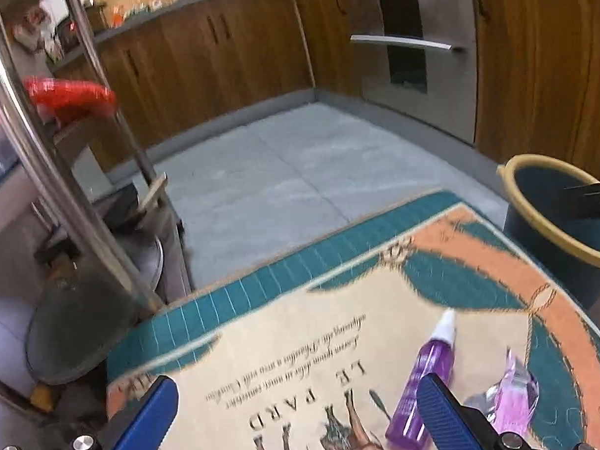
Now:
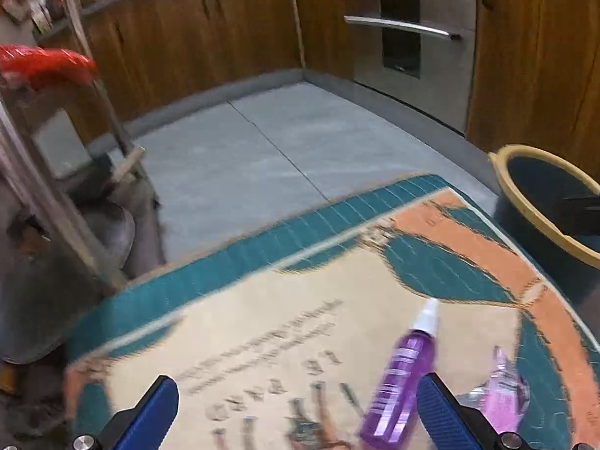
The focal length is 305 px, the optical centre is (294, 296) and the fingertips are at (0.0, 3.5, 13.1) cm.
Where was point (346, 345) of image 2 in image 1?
[373, 356]
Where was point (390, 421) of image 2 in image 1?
[414, 422]
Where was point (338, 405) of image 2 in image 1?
[368, 410]
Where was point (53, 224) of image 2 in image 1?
[89, 245]
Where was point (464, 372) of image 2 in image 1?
[481, 374]
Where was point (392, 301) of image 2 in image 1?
[413, 313]
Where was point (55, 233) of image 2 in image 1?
[91, 255]
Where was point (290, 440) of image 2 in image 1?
[323, 444]
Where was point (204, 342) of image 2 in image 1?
[242, 358]
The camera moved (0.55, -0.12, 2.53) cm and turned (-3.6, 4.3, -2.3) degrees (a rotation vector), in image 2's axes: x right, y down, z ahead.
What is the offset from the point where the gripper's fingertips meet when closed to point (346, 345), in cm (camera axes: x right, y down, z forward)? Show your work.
In image 1: (373, 356)
Lens distortion: small
Without the rotation = (373, 356) rotated by (3.6, -4.3, 2.3) degrees = (346, 338)
Parallax in y = 338 - 345 = -7 px, too small to triangulate
Estimated depth ≈ 24.2 cm
Right of the camera = (x - centre x) · depth / focal length = (346 - 294) · 24.2 / 305 = 4.1 cm
Down from the camera = (y - centre y) · depth / focal length = (345 - 296) · 24.2 / 305 = 3.9 cm
From the fingertips = (right, down, depth) - fingertips = (4.1, 3.9, 24.2) - (0.0, 3.5, 13.1) = (4.1, 0.4, 11.1) cm
Between the fingers? no
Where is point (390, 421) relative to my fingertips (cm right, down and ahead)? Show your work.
In image 1: (414, 422)
Lens distortion: too large to triangulate
Estimated depth ≈ 17.6 cm
Right of the camera ≈ 6.1 cm
Down from the camera ≈ 7.9 cm
From the fingertips = (right, down, depth) - fingertips = (6.1, 7.9, 17.6) - (0.0, 3.5, 13.1) = (6.1, 4.4, 4.5) cm
Between the fingers? no
